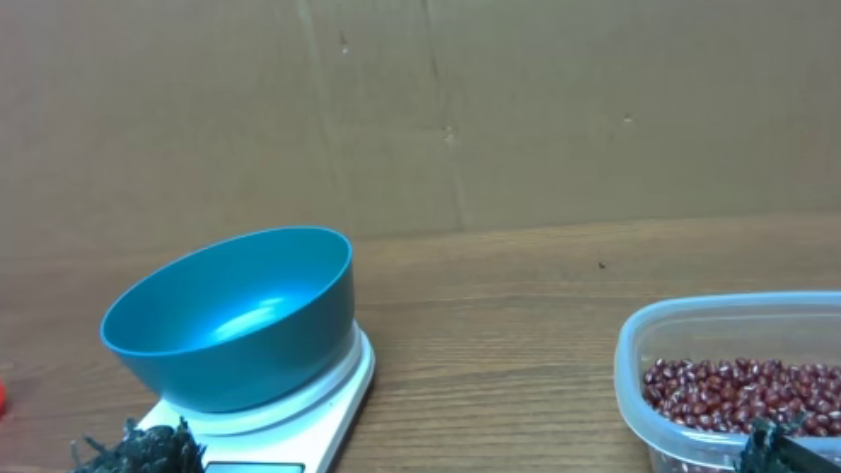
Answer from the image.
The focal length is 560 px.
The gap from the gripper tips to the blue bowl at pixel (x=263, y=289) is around 39.6 centimeters.
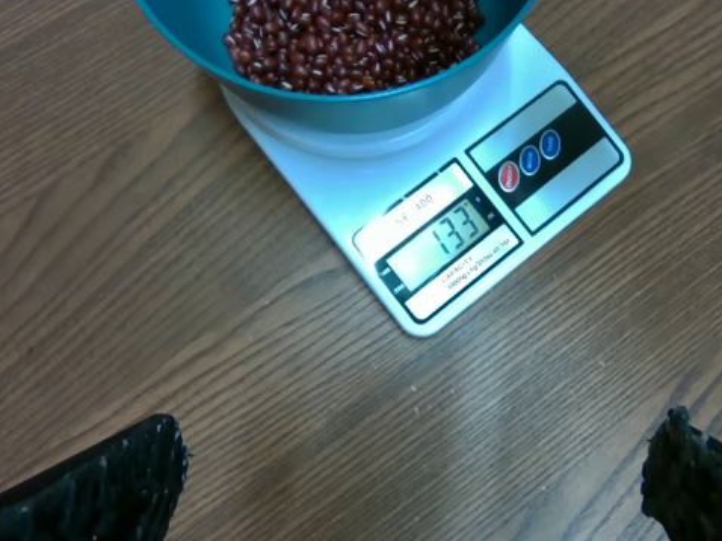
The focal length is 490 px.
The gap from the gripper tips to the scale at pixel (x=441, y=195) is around 16.8 centimeters.
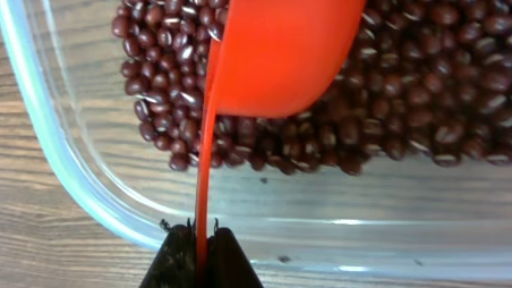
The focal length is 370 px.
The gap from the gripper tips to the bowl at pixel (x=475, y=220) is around 12.7 centimeters.
